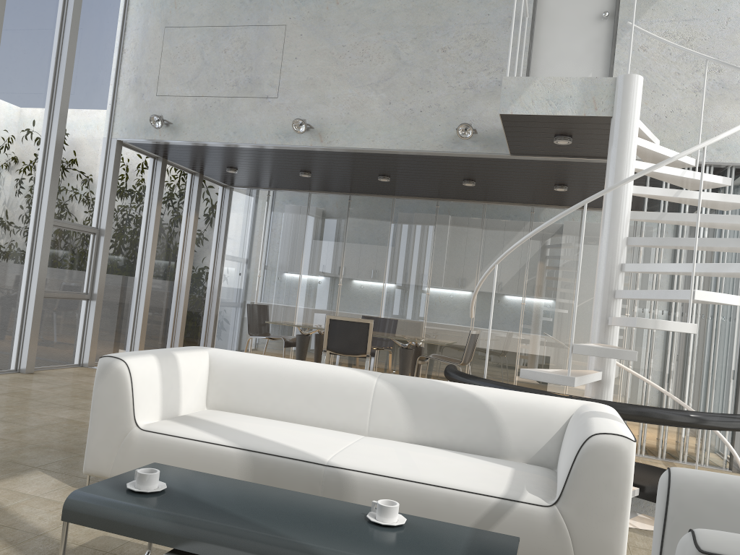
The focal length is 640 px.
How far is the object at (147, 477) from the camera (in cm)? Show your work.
Edge pixels: (134, 479), (159, 479)
Actual size ≈ 8.5 cm
Size in the image = 159 - 134 = 25 px
Distance = focal length * actual size / size in the image = 640 * 8.5 / 25 = 217.6 cm
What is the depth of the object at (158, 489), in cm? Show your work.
Edge pixels: (126, 486), (166, 487)
Actual size ≈ 14.0 cm
Size in the image = sqrt((166 - 126)^2 + (487 - 486)^2) = 40 px
Distance = focal length * actual size / size in the image = 640 * 14.0 / 40 = 224.0 cm
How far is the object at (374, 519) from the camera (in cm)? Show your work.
Edge pixels: (366, 516), (406, 520)
Actual size ≈ 13.6 cm
Size in the image = sqrt((406 - 366)^2 + (520 - 516)^2) = 40 px
Distance = focal length * actual size / size in the image = 640 * 13.6 / 40 = 217.6 cm
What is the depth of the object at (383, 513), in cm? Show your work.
Edge pixels: (371, 510), (398, 510)
Actual size ≈ 9.3 cm
Size in the image = 398 - 371 = 27 px
Distance = focal length * actual size / size in the image = 640 * 9.3 / 27 = 220.4 cm
